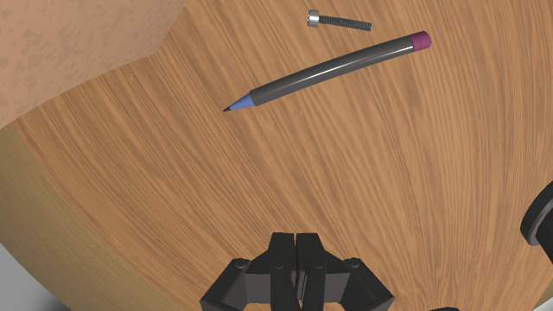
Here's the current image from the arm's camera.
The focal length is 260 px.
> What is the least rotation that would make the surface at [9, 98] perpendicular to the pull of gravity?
90°
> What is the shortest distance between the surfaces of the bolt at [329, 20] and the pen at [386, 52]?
0.8 centimetres
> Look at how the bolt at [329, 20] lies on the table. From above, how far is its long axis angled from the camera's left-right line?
4°
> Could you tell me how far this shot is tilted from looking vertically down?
31°
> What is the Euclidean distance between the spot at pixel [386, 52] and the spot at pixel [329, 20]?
3.5 centimetres
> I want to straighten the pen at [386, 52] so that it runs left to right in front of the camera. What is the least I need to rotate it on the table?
23°
